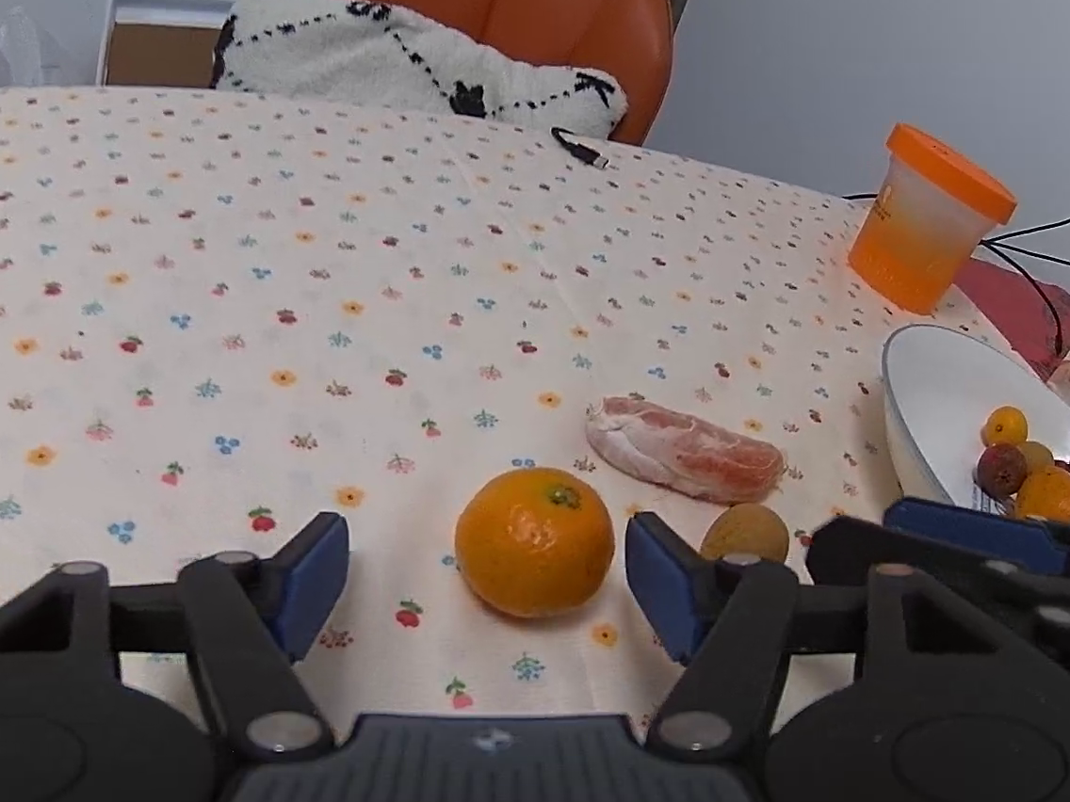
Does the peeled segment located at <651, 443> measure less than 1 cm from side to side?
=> No
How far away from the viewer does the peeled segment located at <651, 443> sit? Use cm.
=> Its depth is about 21.6 cm.
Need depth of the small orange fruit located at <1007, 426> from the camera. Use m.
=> 0.283 m from the camera.
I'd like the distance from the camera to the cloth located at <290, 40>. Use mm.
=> 691 mm or so.
